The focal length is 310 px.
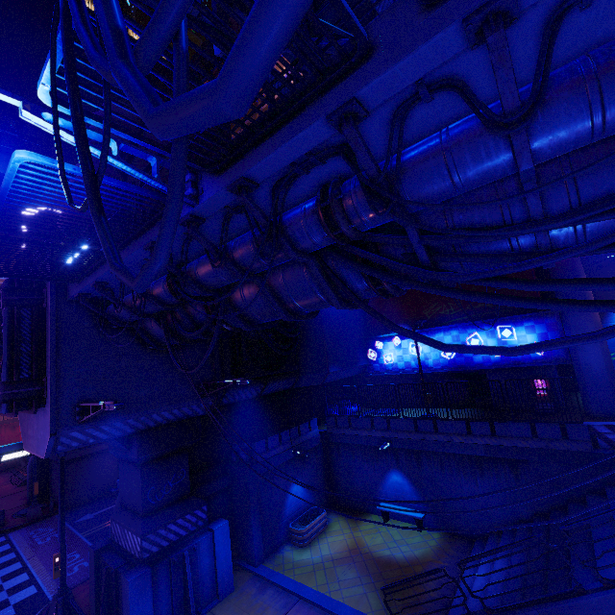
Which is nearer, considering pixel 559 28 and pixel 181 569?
pixel 559 28

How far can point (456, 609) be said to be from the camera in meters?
10.4

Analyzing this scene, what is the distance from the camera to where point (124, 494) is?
12727 mm

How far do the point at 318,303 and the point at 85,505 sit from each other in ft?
96.4

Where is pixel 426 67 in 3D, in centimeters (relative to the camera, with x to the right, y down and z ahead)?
(123, -249, 320)

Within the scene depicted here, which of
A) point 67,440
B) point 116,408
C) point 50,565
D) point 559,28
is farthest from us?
point 50,565

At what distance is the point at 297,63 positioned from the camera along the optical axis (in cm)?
415

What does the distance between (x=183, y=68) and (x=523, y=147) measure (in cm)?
348

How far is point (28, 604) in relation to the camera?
1389 cm

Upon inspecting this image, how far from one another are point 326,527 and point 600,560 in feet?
37.8

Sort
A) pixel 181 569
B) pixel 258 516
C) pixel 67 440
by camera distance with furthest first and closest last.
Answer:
pixel 258 516 → pixel 181 569 → pixel 67 440

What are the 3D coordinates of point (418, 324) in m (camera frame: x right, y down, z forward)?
(6.34, 0.96, 17.56)

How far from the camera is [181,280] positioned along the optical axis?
7.70 meters

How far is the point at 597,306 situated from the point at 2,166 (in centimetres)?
9365

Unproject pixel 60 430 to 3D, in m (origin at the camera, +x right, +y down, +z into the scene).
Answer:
(-7.60, 3.79, 9.45)

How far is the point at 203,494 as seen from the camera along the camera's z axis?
553 inches

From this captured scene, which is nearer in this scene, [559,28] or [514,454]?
[559,28]

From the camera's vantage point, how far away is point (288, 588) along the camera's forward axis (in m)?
12.4

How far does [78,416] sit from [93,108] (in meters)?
83.3

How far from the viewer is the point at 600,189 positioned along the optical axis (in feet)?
12.2

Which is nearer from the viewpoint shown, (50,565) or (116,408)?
(116,408)

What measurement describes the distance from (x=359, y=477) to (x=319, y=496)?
269 centimetres

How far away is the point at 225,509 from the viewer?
15023mm
